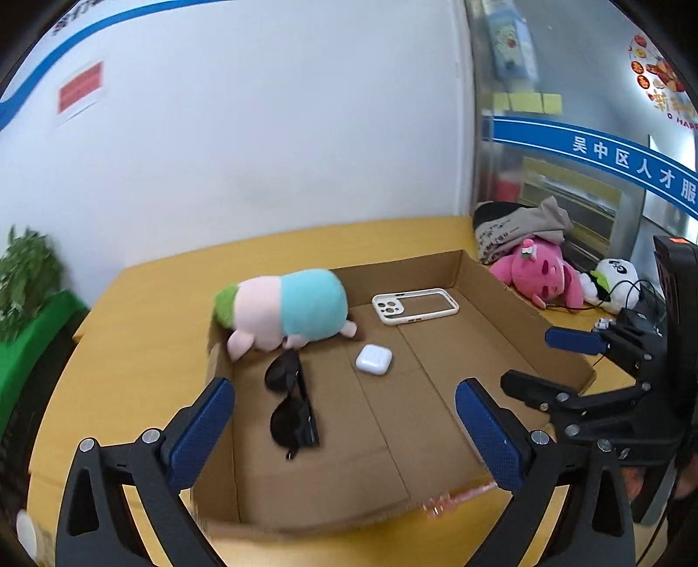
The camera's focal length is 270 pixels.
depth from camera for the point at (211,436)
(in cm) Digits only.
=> 8.2
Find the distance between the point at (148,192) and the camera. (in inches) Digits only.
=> 24.8
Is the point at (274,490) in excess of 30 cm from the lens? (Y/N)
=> N
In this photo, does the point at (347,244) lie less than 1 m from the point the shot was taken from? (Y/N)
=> Y
